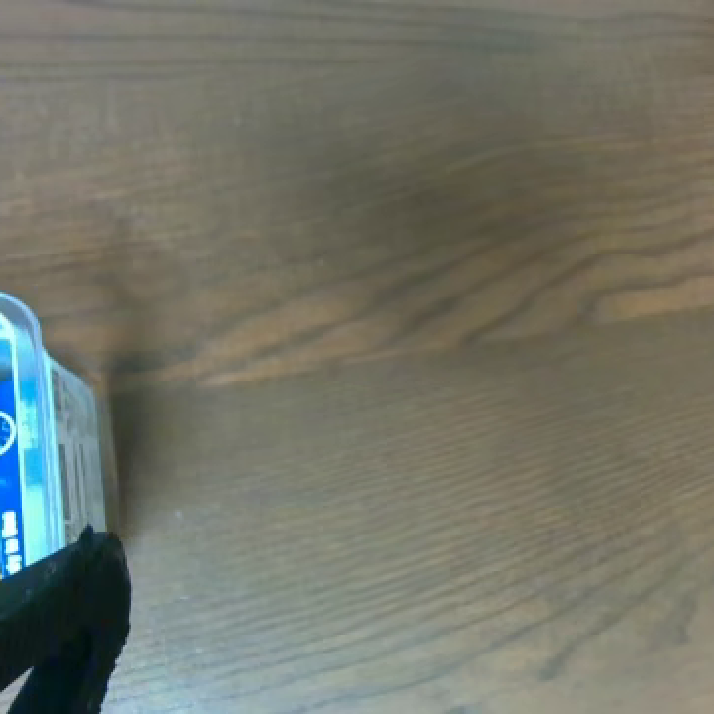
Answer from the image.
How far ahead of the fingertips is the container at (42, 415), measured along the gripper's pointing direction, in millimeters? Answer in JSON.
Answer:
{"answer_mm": 135}
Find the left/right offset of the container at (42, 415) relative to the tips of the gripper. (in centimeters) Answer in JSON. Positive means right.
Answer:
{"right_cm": -15.1}
